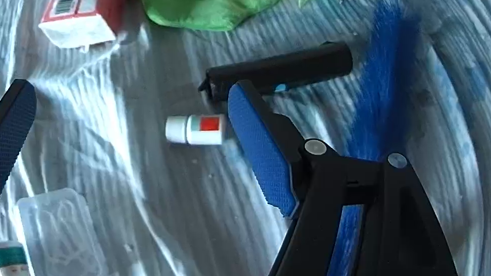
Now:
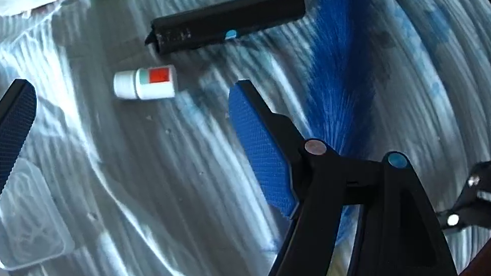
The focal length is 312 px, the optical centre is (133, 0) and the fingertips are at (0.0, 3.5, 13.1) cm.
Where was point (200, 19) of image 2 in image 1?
[253, 71]
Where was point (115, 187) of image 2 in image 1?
[154, 222]
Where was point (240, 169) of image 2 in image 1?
[272, 215]
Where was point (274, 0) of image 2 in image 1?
[324, 56]
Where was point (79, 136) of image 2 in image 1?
[127, 173]
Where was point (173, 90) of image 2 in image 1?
[221, 138]
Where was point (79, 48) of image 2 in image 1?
[136, 90]
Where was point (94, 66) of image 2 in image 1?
[148, 108]
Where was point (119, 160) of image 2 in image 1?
[161, 197]
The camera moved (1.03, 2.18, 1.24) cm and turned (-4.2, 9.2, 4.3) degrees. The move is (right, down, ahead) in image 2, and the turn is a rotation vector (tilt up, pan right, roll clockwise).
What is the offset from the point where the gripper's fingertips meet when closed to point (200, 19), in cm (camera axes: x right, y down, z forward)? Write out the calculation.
In image 1: (253, 71)
Lens distortion: too large to triangulate
Depth ≈ 27.3 cm
Right of the camera ≈ 6.0 cm
Down from the camera ≈ 1.8 cm
Offset = (right, down, depth) − fingertips = (6.0, 1.8, 27.3) − (0.0, 3.5, 13.1) = (6.0, -1.7, 14.2) cm
Between the fingers? no
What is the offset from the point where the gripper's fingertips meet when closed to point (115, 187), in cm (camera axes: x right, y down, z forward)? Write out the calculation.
In image 1: (154, 222)
Lens distortion: too large to triangulate
Depth ≈ 20.3 cm
Right of the camera ≈ -1.4 cm
Down from the camera ≈ 14.0 cm
Offset = (right, down, depth) − fingertips = (-1.4, 14.0, 20.3) − (0.0, 3.5, 13.1) = (-1.4, 10.5, 7.2) cm
Between the fingers? no
